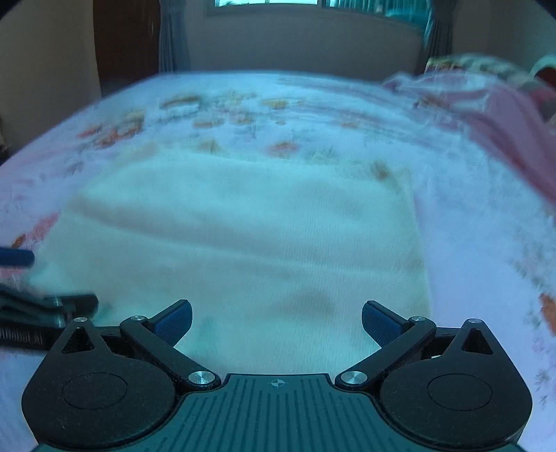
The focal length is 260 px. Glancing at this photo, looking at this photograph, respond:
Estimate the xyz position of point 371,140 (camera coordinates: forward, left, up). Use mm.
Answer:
(398, -163, 170)

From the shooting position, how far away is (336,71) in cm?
143.9

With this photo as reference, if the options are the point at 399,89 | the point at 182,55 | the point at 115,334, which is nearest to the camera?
the point at 115,334

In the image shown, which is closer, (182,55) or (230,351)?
(230,351)

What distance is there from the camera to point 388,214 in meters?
0.235

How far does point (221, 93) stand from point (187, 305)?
2.281 feet

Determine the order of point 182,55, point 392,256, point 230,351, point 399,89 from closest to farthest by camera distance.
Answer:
point 230,351, point 392,256, point 399,89, point 182,55

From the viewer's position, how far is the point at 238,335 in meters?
0.158

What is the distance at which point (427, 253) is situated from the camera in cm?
21.5

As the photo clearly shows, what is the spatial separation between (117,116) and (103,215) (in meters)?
0.519

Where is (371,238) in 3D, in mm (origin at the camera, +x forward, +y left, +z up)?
(210, -81, 2)

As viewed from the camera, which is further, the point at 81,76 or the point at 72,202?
the point at 81,76

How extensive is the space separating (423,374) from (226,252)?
0.572 ft

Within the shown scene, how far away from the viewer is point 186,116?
0.485 m

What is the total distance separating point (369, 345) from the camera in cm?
15.1

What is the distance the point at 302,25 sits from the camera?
4.221ft

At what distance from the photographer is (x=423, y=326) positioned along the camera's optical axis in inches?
3.11

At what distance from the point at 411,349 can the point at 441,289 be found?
6.02 inches

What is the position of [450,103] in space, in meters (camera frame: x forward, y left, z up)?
(0.541, -0.496, 0.389)

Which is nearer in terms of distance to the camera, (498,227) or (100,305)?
(100,305)

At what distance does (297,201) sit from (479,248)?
0.688 feet

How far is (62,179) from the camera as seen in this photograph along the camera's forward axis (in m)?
0.323

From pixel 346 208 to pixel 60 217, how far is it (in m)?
0.325
